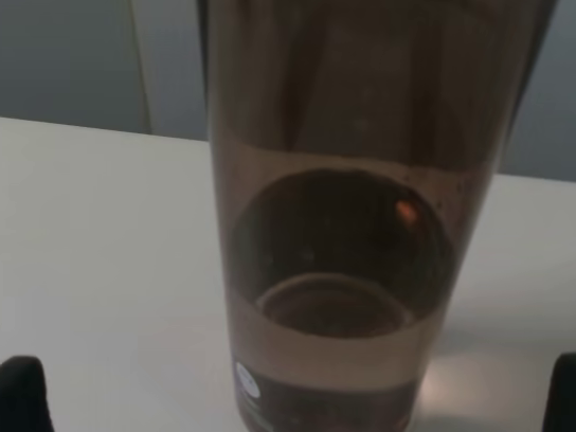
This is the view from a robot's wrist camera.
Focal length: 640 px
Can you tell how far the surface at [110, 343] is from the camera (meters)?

About 0.27 meters from the camera.

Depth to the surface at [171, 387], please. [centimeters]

Somewhere near 26 centimeters.

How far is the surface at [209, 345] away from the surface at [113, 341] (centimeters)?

Close to 4 centimeters.

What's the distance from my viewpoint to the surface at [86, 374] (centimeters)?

26 centimeters, roughly.

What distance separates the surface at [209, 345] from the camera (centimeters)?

The surface at [209, 345] sits about 27 centimeters away.

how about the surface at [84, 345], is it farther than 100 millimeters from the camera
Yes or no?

Yes.

